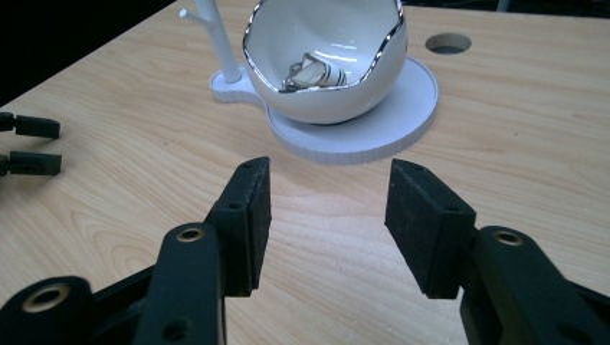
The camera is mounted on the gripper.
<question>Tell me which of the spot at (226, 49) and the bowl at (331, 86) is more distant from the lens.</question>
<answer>The spot at (226, 49).</answer>
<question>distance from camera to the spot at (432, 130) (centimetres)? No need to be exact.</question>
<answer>Around 28 centimetres.</answer>
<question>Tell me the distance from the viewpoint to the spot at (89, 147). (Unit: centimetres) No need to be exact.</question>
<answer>Around 36 centimetres.</answer>
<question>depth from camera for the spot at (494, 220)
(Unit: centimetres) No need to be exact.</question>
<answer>Around 22 centimetres.</answer>
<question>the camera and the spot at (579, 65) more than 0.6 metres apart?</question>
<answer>Nope.</answer>
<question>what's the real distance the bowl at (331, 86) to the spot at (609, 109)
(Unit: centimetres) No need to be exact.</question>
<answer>Around 24 centimetres.</answer>
